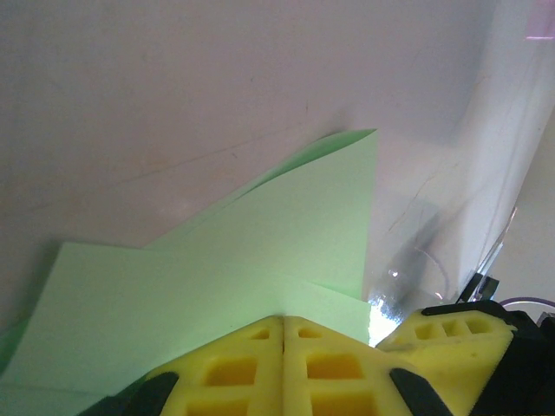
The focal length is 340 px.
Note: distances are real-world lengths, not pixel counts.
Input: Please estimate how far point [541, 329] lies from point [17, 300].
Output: approx 19.9cm
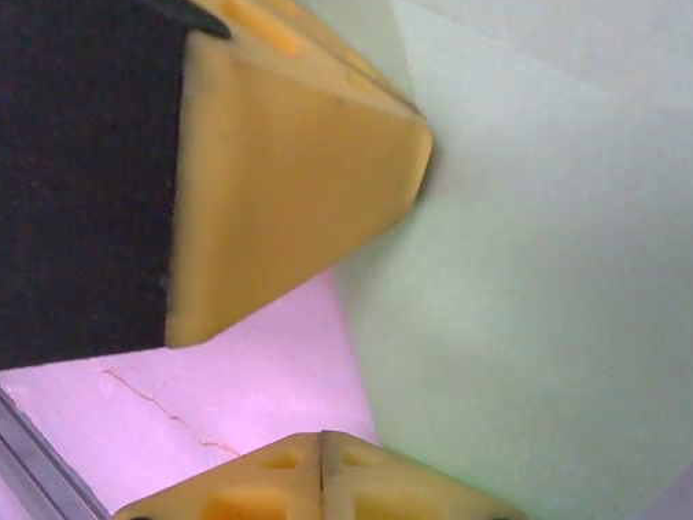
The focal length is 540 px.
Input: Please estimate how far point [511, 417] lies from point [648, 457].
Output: approx 1.8cm
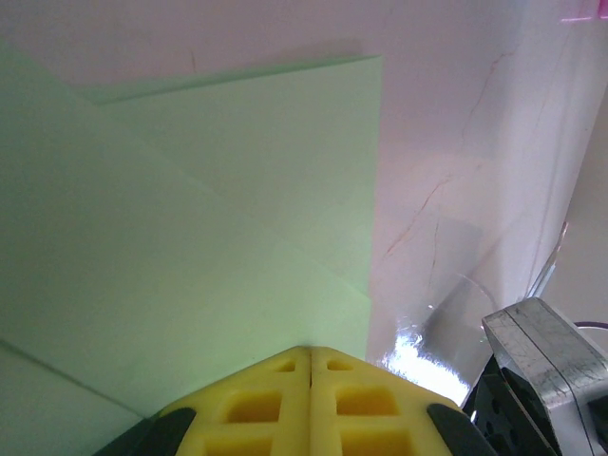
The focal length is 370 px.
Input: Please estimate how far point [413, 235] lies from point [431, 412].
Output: approx 7.3cm
